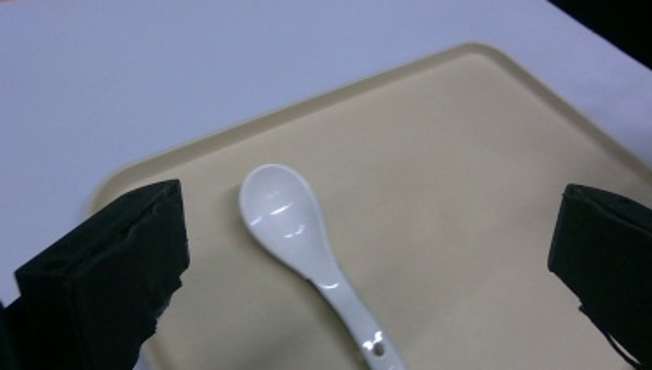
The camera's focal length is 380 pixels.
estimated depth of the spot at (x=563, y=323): 225 mm
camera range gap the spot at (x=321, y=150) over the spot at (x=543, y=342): 50 mm
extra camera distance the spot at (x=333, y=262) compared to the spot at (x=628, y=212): 143 mm
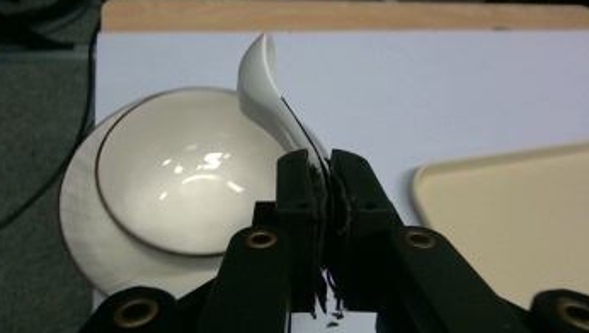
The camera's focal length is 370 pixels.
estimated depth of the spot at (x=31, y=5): 1191 mm
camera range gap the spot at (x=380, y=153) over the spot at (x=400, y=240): 261 mm
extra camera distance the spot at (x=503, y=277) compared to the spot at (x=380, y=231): 202 mm
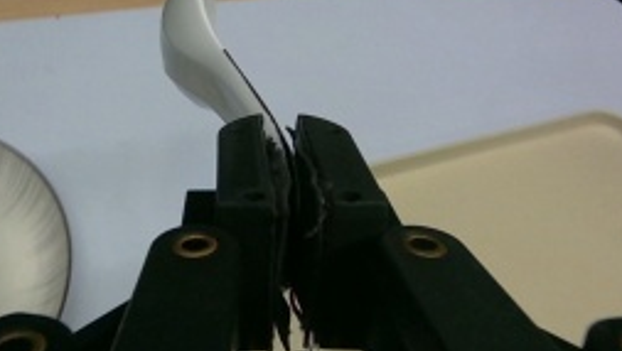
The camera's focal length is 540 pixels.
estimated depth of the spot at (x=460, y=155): 399 mm
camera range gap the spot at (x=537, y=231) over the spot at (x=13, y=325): 322 mm
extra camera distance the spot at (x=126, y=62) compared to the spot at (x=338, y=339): 284 mm
